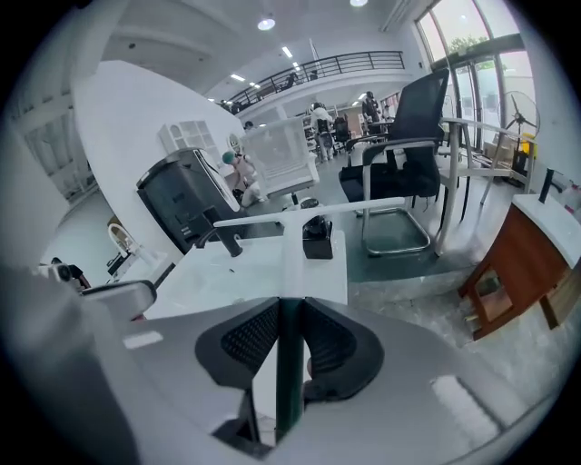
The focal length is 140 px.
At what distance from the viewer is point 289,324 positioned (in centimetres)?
9.7

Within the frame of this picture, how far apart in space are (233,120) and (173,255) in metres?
3.968

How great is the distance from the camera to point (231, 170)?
234.0cm

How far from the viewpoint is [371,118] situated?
2.453 m

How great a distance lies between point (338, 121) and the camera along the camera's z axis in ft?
11.266

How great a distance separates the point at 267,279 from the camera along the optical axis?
34.0 centimetres

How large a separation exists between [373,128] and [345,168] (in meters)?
3.098

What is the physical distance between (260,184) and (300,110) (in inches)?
212.13

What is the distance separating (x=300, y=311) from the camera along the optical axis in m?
0.100

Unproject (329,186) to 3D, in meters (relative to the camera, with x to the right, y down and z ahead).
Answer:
(0.531, -0.624, 1.828)

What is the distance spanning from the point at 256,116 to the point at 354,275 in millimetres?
6232

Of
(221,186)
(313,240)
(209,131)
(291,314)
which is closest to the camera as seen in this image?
(291,314)

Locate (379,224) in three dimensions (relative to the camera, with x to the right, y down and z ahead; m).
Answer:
(0.683, -0.049, 0.958)

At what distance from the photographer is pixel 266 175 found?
3.394 ft

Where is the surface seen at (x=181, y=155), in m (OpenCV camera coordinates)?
(-0.862, -0.586, 0.808)

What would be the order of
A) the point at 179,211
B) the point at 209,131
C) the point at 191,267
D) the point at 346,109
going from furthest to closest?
the point at 346,109 > the point at 209,131 > the point at 179,211 > the point at 191,267

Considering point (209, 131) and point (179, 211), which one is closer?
point (179, 211)

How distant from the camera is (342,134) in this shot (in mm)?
3559

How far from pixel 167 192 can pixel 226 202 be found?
21.78 inches

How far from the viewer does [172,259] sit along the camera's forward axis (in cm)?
104.9

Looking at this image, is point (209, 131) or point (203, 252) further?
point (209, 131)

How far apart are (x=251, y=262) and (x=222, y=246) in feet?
0.639

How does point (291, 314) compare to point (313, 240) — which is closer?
point (291, 314)
